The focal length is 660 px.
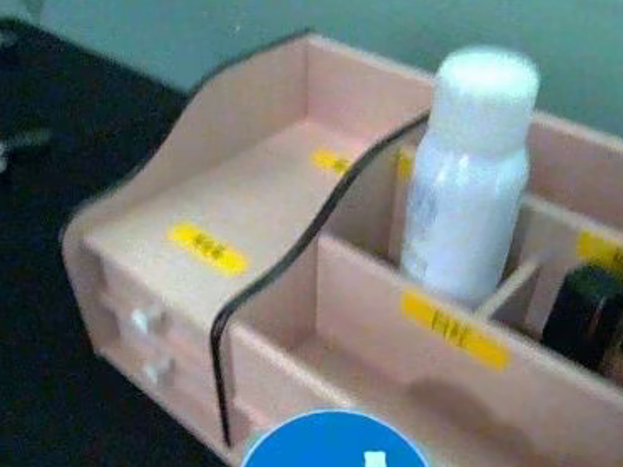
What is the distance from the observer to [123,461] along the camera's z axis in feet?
1.063

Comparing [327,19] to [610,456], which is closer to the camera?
[610,456]

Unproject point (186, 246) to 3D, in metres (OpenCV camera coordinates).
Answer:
(-0.062, 0.007, 0.328)

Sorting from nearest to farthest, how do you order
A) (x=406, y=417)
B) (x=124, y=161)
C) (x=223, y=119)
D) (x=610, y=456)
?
1. (x=610, y=456)
2. (x=406, y=417)
3. (x=223, y=119)
4. (x=124, y=161)

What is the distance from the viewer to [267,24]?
0.555 metres

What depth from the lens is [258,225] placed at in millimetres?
344

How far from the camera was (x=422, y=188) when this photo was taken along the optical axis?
25.3 centimetres

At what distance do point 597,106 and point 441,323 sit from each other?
0.214 metres

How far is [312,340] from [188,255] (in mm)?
75

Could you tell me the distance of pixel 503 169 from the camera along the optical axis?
0.790 ft

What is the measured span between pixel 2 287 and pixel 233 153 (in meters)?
0.181

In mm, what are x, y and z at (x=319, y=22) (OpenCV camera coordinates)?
(5, -160, 519)

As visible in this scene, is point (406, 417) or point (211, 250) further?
point (211, 250)

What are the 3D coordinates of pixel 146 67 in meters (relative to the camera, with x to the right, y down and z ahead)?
(-0.172, -0.171, 0.700)

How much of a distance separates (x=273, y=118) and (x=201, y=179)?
0.067 meters

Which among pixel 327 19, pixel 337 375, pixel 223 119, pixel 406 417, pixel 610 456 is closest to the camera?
pixel 610 456

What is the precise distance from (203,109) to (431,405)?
19.8 cm

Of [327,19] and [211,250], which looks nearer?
[211,250]

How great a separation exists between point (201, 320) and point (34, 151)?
14.5 centimetres

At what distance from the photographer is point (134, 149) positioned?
57.8 cm

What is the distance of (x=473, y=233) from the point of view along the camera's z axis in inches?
9.97

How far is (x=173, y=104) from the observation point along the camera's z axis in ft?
2.113

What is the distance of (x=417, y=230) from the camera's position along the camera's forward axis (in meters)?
0.265
